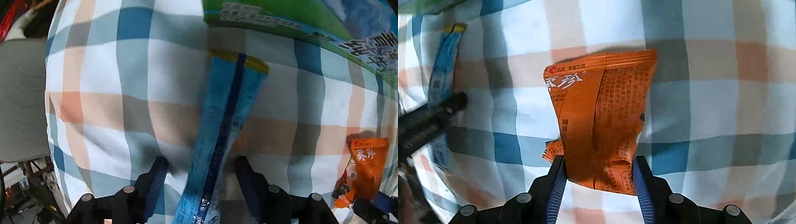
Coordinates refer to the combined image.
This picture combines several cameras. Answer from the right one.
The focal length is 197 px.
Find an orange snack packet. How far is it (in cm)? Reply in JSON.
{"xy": [601, 111], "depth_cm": 11.3}
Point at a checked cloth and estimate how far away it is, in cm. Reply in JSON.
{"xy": [728, 117], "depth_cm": 12.3}
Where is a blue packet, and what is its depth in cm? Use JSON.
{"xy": [445, 60], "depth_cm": 15.7}
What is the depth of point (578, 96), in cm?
11.7
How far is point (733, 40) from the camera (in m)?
0.11
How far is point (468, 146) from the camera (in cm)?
18.0
